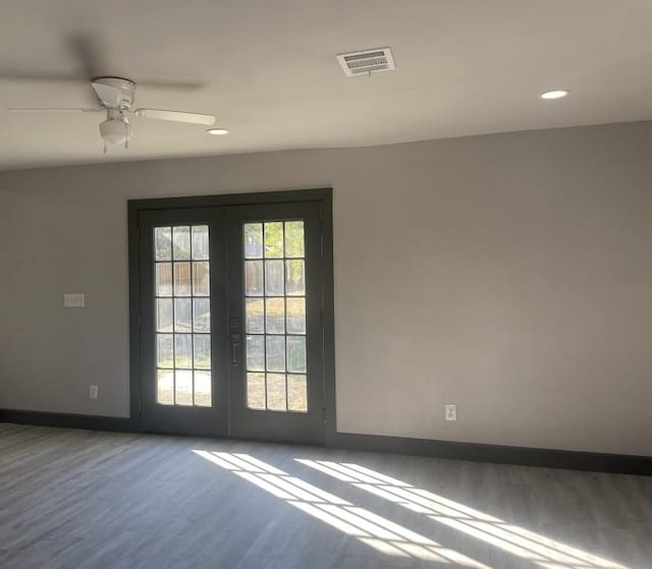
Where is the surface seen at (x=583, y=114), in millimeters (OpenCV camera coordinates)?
(1833, -1213, 3713)

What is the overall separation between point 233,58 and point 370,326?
255 centimetres

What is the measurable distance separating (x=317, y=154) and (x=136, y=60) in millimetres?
2201

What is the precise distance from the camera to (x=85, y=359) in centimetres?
529

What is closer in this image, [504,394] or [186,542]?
[186,542]

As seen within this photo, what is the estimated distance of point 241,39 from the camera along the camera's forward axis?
240 cm

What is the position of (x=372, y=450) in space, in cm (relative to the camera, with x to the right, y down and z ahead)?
(40, 143, 450)

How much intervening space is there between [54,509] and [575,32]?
4.09 metres

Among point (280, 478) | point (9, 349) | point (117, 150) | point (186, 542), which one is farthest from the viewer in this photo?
point (9, 349)

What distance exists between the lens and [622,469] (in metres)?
3.92

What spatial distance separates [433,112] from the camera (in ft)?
11.8

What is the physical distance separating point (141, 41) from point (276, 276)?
2.59 m

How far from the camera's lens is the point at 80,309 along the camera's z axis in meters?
5.29

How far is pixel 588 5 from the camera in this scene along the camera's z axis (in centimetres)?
215

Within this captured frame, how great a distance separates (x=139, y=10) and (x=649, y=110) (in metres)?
3.38

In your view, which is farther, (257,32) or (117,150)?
(117,150)

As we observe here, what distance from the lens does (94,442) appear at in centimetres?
486

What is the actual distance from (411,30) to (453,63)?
49cm

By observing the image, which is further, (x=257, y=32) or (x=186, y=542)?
(x=186, y=542)

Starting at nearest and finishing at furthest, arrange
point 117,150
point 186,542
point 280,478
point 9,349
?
point 186,542 → point 280,478 → point 117,150 → point 9,349

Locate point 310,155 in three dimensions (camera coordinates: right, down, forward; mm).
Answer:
(-141, -1153, 4645)

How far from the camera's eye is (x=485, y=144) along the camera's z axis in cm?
423

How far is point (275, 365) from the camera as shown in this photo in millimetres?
4766
